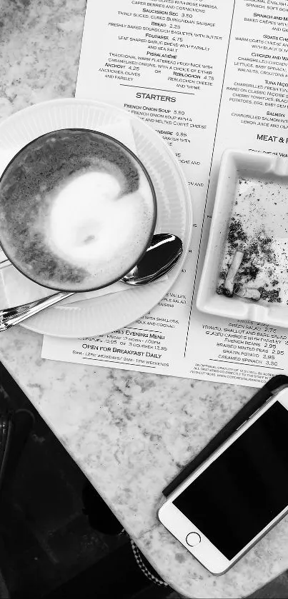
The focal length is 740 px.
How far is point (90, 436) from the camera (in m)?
0.517
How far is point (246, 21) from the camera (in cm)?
50.3
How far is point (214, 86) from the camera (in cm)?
50.5
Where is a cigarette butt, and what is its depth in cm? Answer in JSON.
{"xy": [232, 273], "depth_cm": 50.1}
